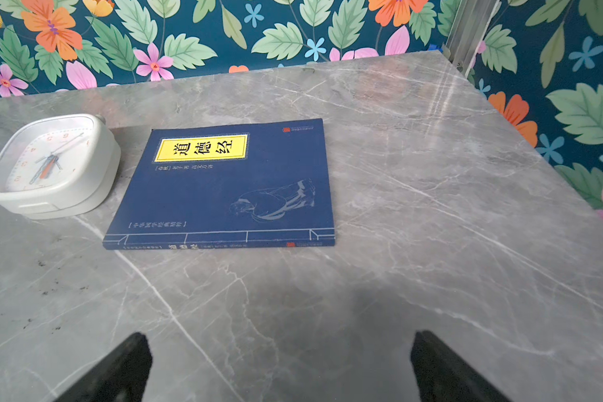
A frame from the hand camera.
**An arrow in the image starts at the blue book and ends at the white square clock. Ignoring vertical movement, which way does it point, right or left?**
left

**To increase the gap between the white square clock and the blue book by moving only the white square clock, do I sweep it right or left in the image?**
left

